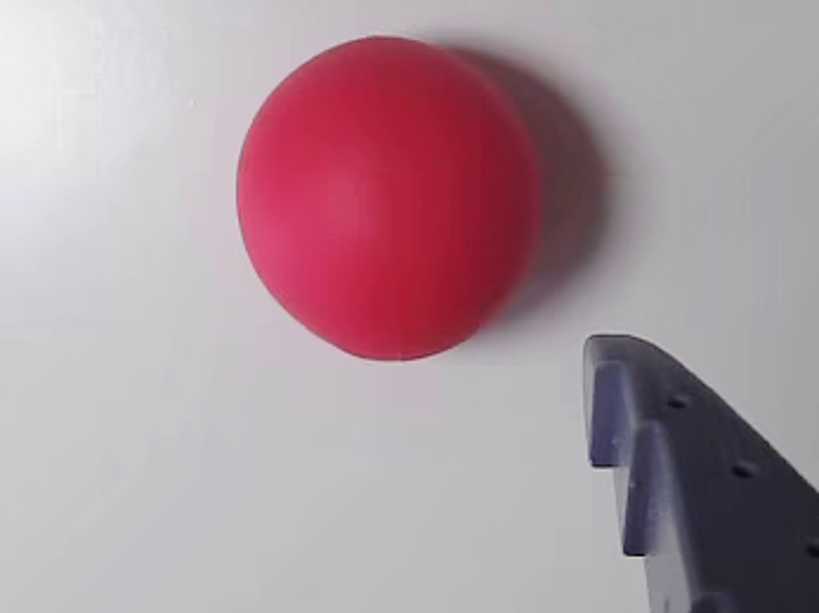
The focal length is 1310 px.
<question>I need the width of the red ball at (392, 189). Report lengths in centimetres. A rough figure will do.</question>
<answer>Best guess: 6 centimetres.</answer>
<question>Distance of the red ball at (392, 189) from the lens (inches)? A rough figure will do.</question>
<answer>Estimated at 9 inches.</answer>
